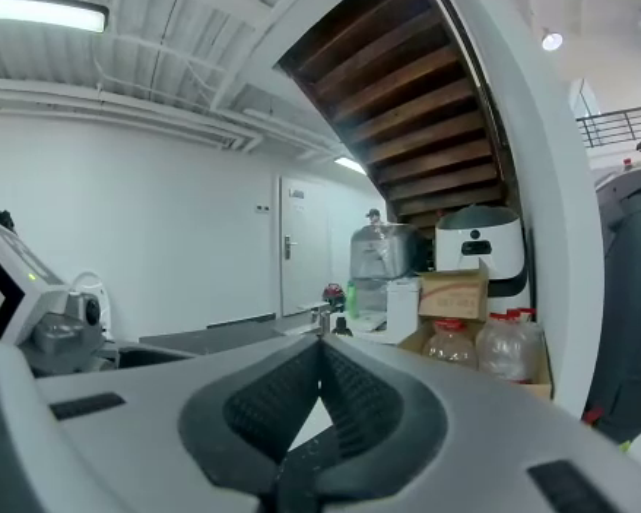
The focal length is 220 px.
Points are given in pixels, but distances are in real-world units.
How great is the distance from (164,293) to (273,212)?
1641 mm

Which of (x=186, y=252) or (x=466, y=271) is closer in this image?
(x=466, y=271)

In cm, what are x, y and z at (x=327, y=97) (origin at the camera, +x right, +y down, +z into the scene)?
(5.7, -138.2, 162.3)

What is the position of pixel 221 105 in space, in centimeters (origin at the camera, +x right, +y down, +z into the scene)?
(-98.6, -143.6, 174.5)

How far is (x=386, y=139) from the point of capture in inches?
73.78

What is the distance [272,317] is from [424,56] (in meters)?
3.13

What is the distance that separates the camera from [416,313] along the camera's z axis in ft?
3.53

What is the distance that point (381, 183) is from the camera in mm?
2240

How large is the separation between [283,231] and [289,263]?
45.3cm

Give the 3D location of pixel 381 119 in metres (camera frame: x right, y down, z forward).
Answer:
(0.541, -1.200, 1.667)

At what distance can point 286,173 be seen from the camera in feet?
9.94

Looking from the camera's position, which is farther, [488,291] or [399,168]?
[399,168]

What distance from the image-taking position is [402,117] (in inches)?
60.38

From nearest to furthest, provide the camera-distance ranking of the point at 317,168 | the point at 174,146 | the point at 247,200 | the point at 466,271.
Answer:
the point at 466,271
the point at 174,146
the point at 247,200
the point at 317,168

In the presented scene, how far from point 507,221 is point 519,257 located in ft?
0.69

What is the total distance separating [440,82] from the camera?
4.034ft

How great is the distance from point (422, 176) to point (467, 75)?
1085mm

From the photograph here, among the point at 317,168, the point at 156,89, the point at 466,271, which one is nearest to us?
the point at 466,271

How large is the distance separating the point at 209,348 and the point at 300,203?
271.4 centimetres

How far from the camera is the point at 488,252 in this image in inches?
39.82

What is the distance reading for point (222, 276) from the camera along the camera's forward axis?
2.45 meters

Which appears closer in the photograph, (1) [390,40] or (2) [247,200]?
(1) [390,40]

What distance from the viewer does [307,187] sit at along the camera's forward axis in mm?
3267
